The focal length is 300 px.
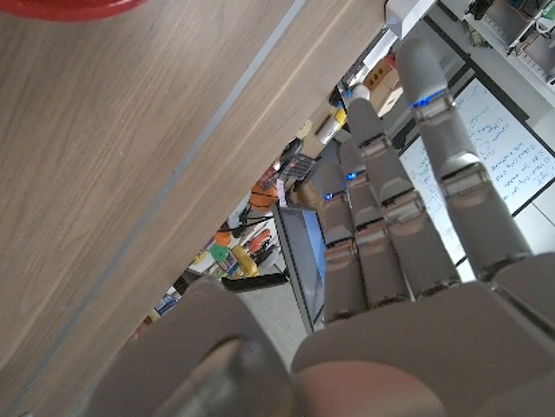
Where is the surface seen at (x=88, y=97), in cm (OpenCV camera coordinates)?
(-16.2, -8.8, 29.3)

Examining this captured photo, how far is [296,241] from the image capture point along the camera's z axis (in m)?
0.952

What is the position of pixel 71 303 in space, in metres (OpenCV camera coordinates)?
(-0.324, 0.142, 0.525)

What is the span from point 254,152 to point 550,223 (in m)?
2.345

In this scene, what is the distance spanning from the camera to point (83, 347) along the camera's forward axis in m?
0.699

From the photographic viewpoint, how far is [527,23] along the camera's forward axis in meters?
1.495

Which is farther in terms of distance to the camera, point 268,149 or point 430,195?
point 430,195

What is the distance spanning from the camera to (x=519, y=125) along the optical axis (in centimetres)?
169.5

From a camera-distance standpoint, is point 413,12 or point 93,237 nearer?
point 93,237

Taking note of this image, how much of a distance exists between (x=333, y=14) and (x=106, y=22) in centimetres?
31.9

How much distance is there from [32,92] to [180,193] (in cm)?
26.4

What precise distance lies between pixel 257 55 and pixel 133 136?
176 millimetres

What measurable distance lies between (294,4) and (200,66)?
14.1cm

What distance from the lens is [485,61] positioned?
1882mm

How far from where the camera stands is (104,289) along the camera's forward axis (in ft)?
1.872

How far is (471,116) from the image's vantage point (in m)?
1.800

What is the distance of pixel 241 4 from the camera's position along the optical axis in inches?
12.97

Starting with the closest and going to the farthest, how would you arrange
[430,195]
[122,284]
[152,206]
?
1. [152,206]
2. [122,284]
3. [430,195]

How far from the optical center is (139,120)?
0.350 meters

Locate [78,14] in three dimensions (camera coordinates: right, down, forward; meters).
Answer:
(-0.108, -0.098, 0.189)

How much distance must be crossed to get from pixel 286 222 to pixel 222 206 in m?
0.284

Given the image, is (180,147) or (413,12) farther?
(413,12)

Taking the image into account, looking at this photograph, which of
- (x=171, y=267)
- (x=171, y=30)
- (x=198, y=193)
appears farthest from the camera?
(x=171, y=267)
